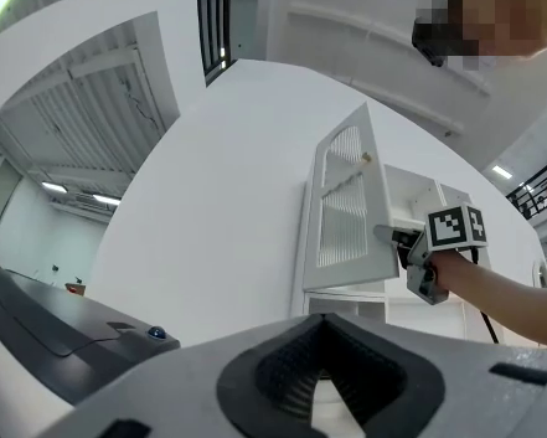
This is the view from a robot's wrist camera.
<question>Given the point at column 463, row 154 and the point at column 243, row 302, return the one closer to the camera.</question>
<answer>point at column 243, row 302</answer>
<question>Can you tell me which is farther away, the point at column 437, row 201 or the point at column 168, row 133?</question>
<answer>point at column 168, row 133</answer>
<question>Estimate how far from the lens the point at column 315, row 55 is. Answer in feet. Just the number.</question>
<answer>11.7</answer>
